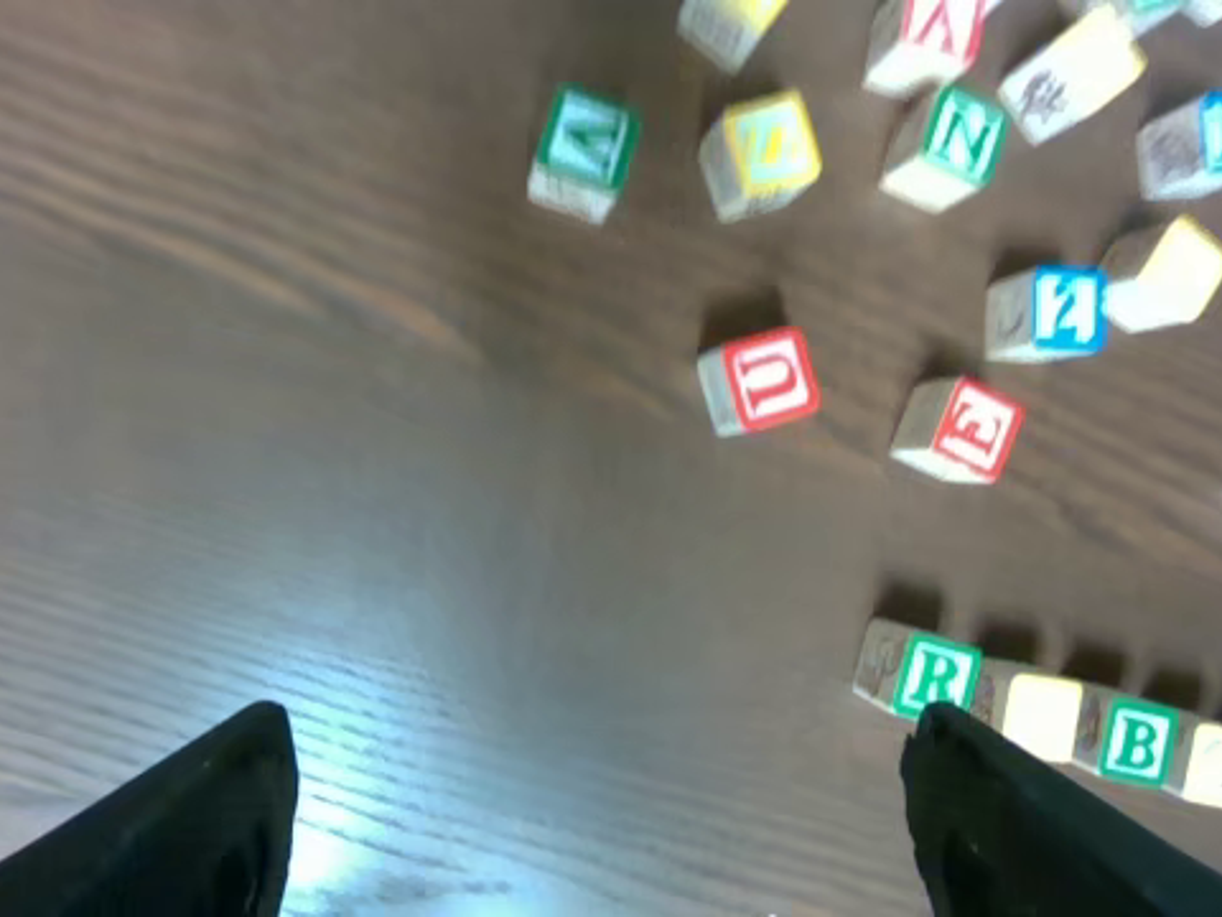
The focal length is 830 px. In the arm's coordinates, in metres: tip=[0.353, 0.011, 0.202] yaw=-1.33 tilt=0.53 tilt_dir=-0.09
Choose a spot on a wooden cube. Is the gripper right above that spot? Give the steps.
Wooden cube: at (759, 151)
Going straight down, the gripper lands at: (483, 577)
Gap right in the picture ≈ 0.091 m
Gap up in the picture ≈ 0.149 m
Picture right, in the arm's axes = (cos(yaw), sin(yaw)) = (cos(-1.33), sin(-1.33)) = (0.238, -0.971)
Picture up, in the arm's axes = (-sin(yaw), cos(yaw)) = (0.971, 0.238)
Move = gap right × picture right + gap up × picture up = 0.091 × (0.238, -0.971) + 0.149 × (0.971, 0.238) = (0.166, -0.053) m
Target = tip + move = (0.353, 0.011) + (0.166, -0.053) = (0.519, -0.042) m
Length of the move = √(0.166² + (-0.053)²) = 0.174 m
Lined up (within 0.02 m)? 0.174 ≥ 0.02, so no
